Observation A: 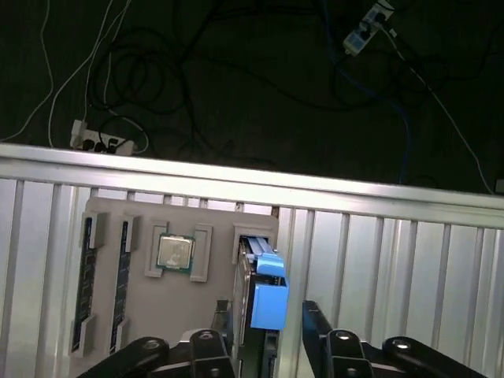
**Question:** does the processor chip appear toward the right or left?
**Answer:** Left.

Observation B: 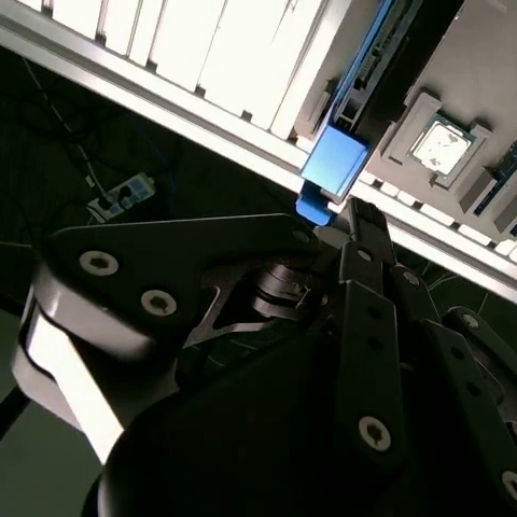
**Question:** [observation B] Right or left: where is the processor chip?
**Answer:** Right.

